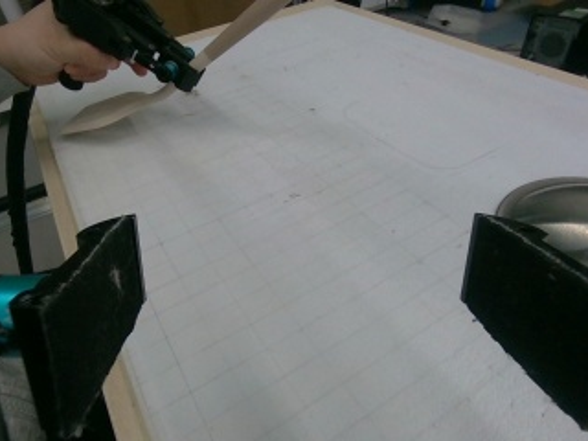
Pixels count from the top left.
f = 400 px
Of the two, the spatula at x=114, y=109 and the surface at x=239, y=179, the farther is the spatula at x=114, y=109.
From where the picture was taken, the surface at x=278, y=421 is about 20.0cm away.
Comparing the surface at x=458, y=21 and the surface at x=432, y=151, the smaller distance from the camera belongs to the surface at x=432, y=151.
